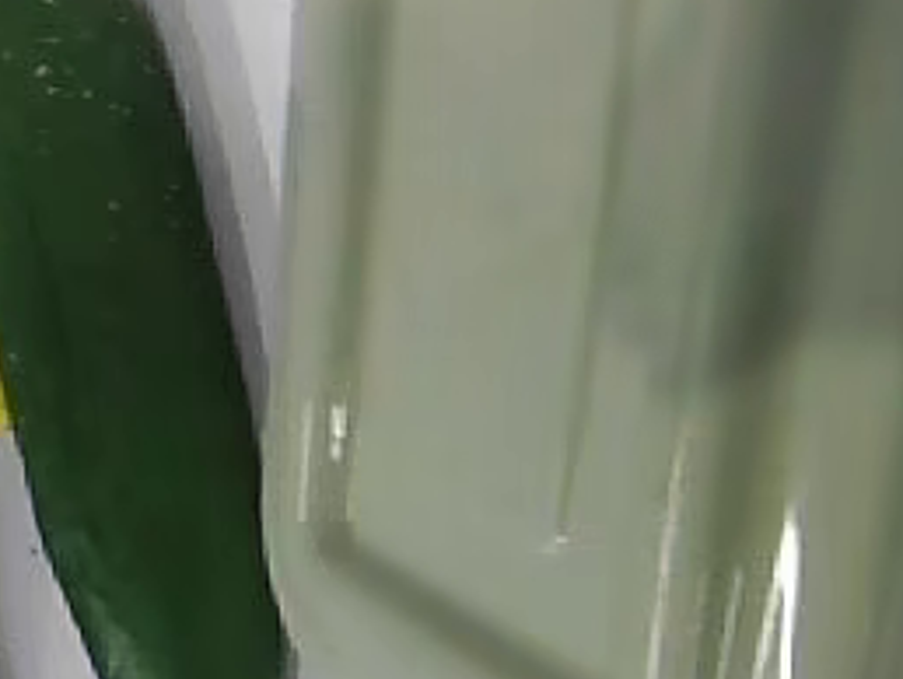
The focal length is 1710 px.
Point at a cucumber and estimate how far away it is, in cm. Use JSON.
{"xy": [103, 383], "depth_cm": 31.9}
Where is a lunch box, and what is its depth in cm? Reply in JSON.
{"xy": [691, 302], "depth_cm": 15.6}
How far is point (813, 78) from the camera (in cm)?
14.4
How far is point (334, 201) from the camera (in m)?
0.20
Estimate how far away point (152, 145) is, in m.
0.33
